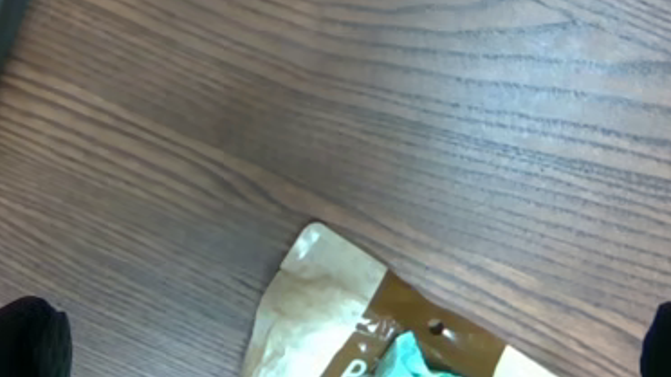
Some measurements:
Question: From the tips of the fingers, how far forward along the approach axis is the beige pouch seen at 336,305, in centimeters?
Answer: Moving straight along its axis, the tool tip reaches the level of the beige pouch seen at 336,305 after 13.3 cm.

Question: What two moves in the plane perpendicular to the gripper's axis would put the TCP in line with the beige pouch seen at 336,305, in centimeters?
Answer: The in-plane displacement from the gripper axis to the beige pouch seen at 336,305 amounts to 0.2 cm left and 11.9 cm down.

